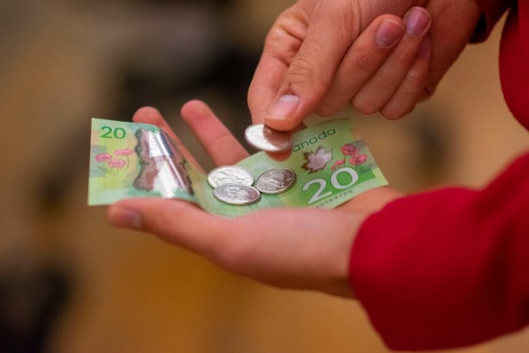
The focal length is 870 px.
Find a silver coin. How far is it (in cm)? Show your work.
Location: (237, 194)
Edge pixels: (213, 192), (260, 196)
Apparent size = √((260 - 213)² + (196 - 192)²) = 47 px
True size ≈ 2.2 cm
Depth = focal length · true size / apparent size = 870 · 2.2 / 47 = 40.7 cm
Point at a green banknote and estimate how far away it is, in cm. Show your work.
Location: (175, 177)
Edge pixels: (90, 165), (381, 173)
Apparent size = √((381 - 90)² + (173 - 165)²) = 291 px
True size ≈ 13.8 cm
Depth = focal length · true size / apparent size = 870 · 13.8 / 291 = 41.3 cm
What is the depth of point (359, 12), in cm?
43.3
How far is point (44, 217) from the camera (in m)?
0.607
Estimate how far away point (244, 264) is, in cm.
34.3
